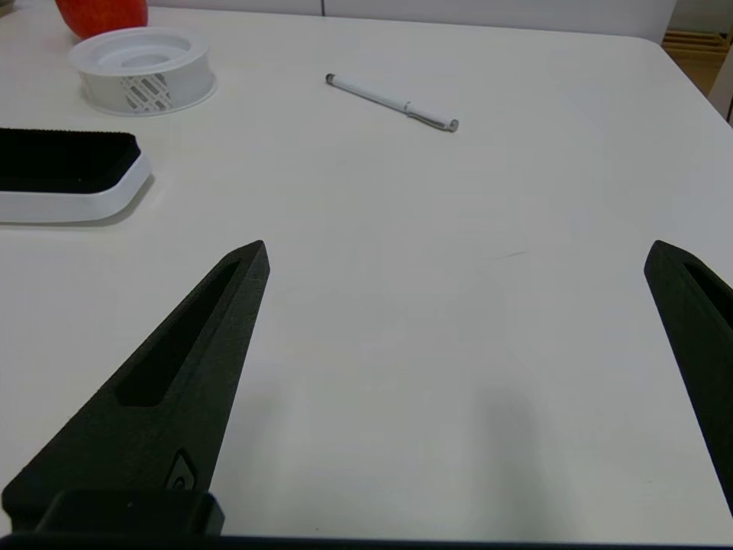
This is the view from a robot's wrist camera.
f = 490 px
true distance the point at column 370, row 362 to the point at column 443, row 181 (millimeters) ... 161
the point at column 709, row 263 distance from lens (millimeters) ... 272
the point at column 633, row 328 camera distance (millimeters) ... 236
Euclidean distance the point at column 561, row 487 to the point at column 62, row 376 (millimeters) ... 215
